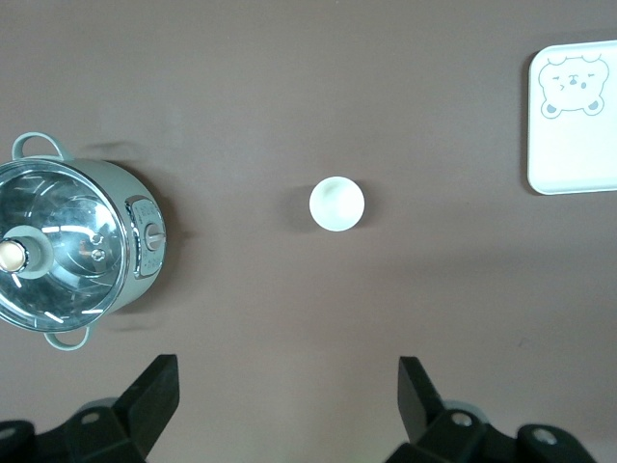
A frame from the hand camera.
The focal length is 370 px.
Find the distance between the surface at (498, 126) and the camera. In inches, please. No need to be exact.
23
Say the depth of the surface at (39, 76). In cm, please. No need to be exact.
61
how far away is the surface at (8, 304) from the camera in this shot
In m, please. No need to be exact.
0.54
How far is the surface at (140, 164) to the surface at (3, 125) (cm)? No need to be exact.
24
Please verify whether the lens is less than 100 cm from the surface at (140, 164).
yes
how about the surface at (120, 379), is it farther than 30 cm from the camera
yes
